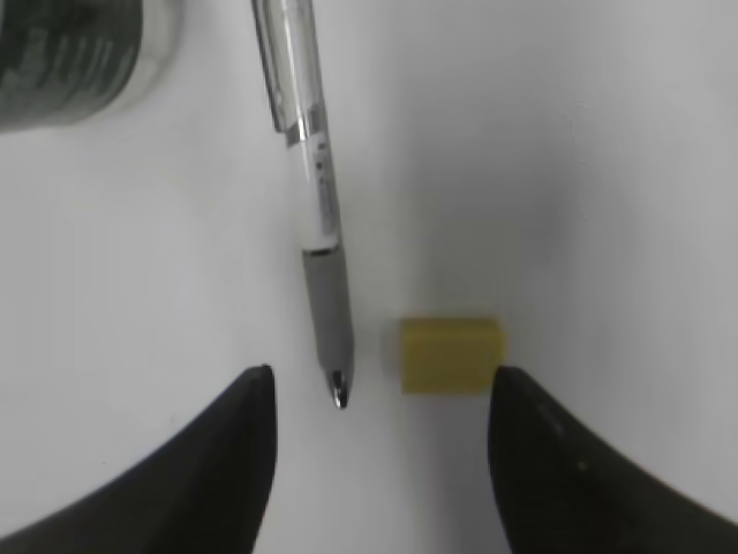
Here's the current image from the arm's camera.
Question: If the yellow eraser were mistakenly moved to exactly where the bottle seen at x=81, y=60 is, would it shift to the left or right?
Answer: Left.

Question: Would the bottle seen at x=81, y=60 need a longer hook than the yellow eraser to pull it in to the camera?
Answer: No.

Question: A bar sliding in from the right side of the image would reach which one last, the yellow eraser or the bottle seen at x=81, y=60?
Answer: The bottle.

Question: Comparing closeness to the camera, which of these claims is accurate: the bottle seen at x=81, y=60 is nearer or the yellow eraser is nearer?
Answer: The bottle is nearer.

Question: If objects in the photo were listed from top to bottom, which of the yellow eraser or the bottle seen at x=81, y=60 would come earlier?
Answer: The bottle.

